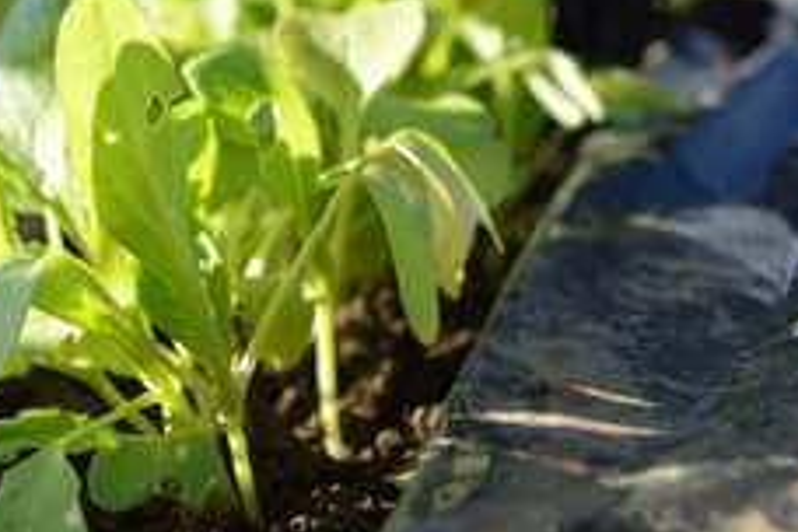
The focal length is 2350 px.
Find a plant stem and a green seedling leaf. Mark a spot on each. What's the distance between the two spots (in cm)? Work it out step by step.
Plant stem: pixel (327, 376), depth ≈ 37.2 cm
Green seedling leaf: pixel (159, 194), depth ≈ 32.3 cm
Gap in the image plane ≈ 4.5 cm
Depth gap = 37.2 − 32.3 = 4.9 cm
Straight-line distance = √(gap in the image plane² + depth gap²) = √(4.5² + 4.9²) = 6.7 cm
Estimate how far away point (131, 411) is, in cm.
34.4
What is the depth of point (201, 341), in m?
0.332
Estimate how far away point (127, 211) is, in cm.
32.6
